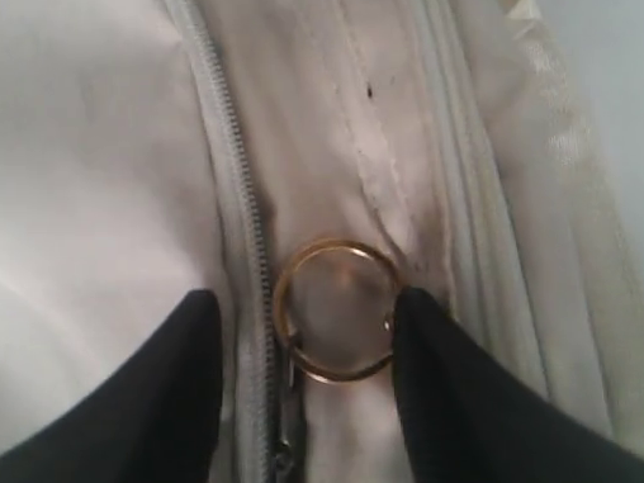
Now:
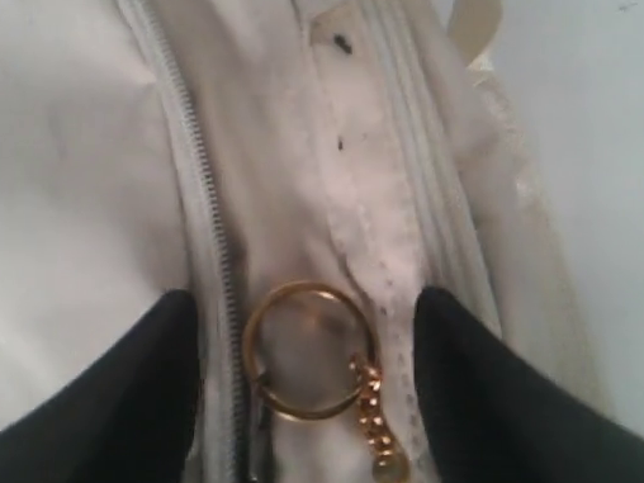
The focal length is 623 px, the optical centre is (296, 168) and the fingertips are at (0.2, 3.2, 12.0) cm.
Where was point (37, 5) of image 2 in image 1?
out of view
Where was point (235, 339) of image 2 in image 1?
[266, 299]
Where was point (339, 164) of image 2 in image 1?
[368, 112]
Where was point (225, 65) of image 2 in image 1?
[251, 14]
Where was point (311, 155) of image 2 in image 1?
[338, 104]
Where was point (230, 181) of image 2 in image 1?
[259, 137]
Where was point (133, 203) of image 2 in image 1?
[164, 169]
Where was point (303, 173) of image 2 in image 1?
[331, 123]
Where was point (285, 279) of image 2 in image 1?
[317, 235]
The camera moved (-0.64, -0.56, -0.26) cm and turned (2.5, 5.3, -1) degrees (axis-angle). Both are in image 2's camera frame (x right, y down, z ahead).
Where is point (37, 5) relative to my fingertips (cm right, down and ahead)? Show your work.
Same point in image 1: out of view, so can't triangulate
Estimated depth: about 13.4 cm
Right of the camera = (x - centre x) * depth / focal length = (37 - 296) * 13.4 / 623 = -5.6 cm
Down from the camera = (y - centre y) * depth / focal length = (5 - 168) * 13.4 / 623 = -3.5 cm
From the fingertips = (right, down, depth) - fingertips = (-5.6, -3.5, 13.4) - (0.2, 3.2, 12.0) = (-5.8, -6.7, 1.4) cm
Between the fingers? no
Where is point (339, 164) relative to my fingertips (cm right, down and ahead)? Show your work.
Same point in image 1: (368, 112)
Lens distortion: small
With the camera's turn undone = (368, 112) rotated by (-2.5, -5.3, 1) degrees = (311, 140)
Parallax in x = 311 - 339 = -28 px
Pixels from centre = 311 - 296 = 15 px
Depth = (focal length * move right - pixels from centre * move ahead) / parallax = (623 * (-0.64) - 15 * (-0.26)) / (-28) = (-398.72 - (-3.9)) / (-28) = -394.82 / (-28) = 14.1 cm
Right of the camera = (x - centre x) * depth / focal length = (339 - 296) * 14.1 / 623 = 1.0 cm
Down from the camera = (y - centre y) * depth / focal length = (164 - 168) * 14.1 / 623 = -0.1 cm
From the fingertips = (right, down, depth) - fingertips = (1.0, -0.1, 14.1) - (0.2, 3.2, 12.0) = (0.8, -3.3, 2.1) cm
Between the fingers? no
